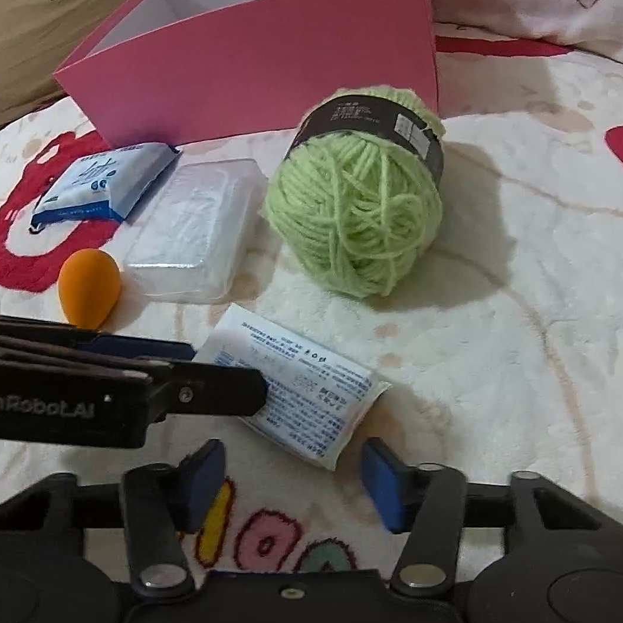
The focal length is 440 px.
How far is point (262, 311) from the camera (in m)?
0.218
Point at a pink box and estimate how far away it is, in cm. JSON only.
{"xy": [230, 43], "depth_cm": 23.1}
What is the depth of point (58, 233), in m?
0.319
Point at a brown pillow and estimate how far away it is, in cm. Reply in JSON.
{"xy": [23, 28], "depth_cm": 44.7}
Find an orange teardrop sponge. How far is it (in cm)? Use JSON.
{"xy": [89, 278], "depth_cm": 23.1}
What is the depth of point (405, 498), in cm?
9.6
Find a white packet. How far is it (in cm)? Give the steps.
Pixel: (318, 393)
Edge pixels: (256, 429), (311, 342)
Size in the image = sqrt((311 - 256)^2 + (429 - 342)^2) = 103 px
Actual size ≈ 4.1 cm
Depth = focal length * actual size / size in the image = 440 * 4.1 / 103 = 17.5 cm
